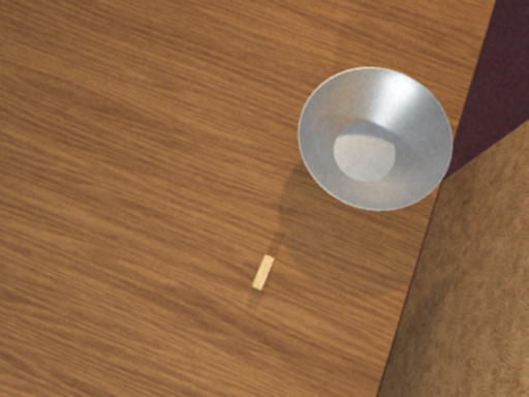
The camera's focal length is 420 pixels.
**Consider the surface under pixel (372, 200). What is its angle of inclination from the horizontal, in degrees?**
47

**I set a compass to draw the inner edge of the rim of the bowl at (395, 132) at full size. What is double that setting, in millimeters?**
238

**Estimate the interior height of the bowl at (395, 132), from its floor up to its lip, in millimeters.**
70

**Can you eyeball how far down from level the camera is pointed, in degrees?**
75

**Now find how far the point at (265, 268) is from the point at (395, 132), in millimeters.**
323

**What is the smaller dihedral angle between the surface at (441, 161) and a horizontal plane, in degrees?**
56

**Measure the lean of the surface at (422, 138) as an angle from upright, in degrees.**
45

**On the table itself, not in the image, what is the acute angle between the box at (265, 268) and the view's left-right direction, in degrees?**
67

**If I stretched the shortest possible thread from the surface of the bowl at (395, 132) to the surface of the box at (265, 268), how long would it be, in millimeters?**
134

